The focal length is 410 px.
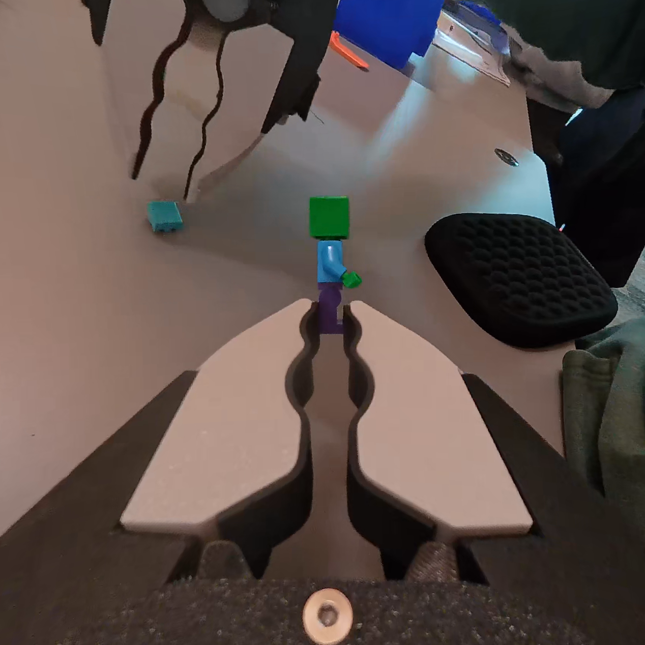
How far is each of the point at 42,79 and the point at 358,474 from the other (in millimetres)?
325

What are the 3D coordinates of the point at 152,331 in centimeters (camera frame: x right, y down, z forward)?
(-7.8, 0.5, 19.1)

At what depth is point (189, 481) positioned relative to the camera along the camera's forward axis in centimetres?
6.9

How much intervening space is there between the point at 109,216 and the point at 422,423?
20.9cm

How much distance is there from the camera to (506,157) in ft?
1.701

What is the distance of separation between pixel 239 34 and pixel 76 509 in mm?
189

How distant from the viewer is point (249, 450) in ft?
0.245

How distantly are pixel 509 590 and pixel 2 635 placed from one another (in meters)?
0.064

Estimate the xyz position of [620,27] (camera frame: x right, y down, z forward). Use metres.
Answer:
(0.178, -0.175, 0.246)

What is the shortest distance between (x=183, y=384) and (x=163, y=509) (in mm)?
31

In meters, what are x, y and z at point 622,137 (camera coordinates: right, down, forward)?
(0.591, -0.359, 0.801)

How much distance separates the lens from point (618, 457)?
0.192m

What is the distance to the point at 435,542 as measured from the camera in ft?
0.198

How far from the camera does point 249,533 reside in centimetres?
6.6

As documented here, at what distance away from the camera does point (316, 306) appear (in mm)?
124

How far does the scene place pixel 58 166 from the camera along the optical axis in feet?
0.758

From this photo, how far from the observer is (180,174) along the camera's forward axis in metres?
0.265
